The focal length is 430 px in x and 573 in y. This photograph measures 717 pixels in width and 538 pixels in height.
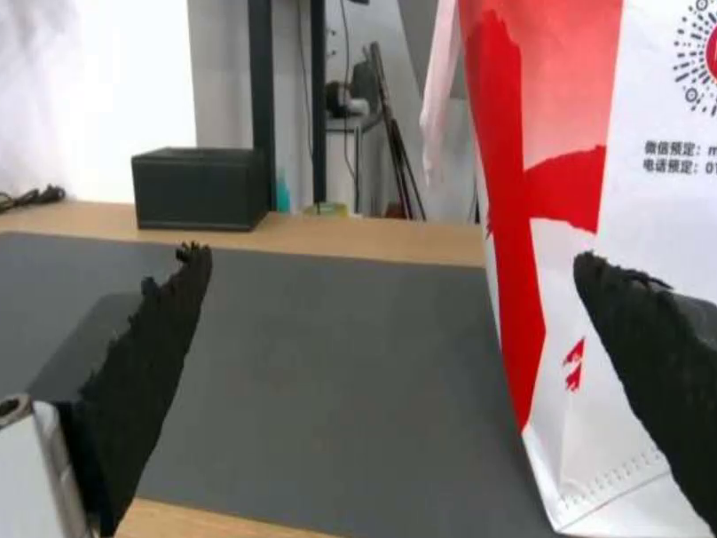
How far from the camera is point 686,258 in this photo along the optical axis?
20.6cm

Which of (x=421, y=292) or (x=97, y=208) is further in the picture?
(x=97, y=208)

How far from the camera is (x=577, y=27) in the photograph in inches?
7.87

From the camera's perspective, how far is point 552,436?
0.816 ft

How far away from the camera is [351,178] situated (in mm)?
1987

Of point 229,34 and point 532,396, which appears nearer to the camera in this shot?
point 532,396

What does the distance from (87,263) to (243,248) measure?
0.22 metres

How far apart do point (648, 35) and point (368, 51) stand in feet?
9.04

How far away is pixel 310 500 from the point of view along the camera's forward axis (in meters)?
0.28

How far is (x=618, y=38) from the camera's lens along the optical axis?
0.20 meters

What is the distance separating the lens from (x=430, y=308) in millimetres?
516

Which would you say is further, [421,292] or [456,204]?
[456,204]

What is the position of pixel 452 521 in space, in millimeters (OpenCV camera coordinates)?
(59, 120, 273)

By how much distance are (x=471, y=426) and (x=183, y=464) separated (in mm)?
219

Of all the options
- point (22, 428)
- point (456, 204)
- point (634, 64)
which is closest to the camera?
point (22, 428)

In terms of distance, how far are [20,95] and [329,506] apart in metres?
1.01

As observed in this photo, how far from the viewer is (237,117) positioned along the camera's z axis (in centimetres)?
104.0

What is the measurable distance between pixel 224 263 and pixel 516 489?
460mm

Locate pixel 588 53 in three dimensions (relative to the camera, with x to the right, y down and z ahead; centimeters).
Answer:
(10.9, -7.6, 20.0)

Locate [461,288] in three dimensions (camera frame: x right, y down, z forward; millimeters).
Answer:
(136, 19, 568)

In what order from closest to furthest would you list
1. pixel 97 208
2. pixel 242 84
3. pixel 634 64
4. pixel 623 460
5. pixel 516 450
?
pixel 634 64, pixel 623 460, pixel 516 450, pixel 97 208, pixel 242 84

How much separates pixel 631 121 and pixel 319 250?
20.17 inches

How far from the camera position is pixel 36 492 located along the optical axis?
6.4cm
